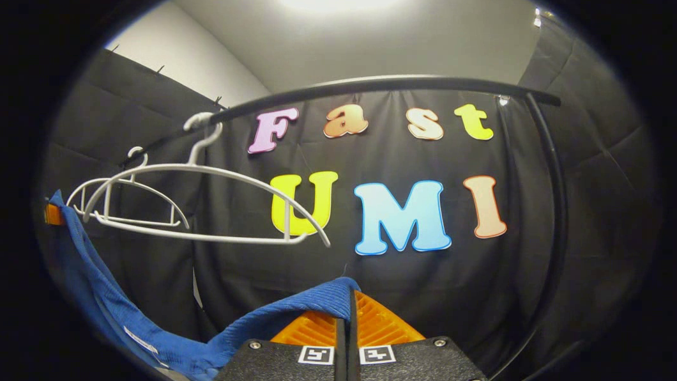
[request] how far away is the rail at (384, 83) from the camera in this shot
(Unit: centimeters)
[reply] 17.3
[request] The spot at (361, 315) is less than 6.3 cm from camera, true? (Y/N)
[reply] N
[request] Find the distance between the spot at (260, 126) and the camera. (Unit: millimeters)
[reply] 1083
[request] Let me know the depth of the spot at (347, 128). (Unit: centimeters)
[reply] 97.6
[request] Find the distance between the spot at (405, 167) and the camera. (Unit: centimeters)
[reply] 81.6
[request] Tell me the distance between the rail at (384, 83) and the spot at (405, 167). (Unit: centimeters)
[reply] 68.6
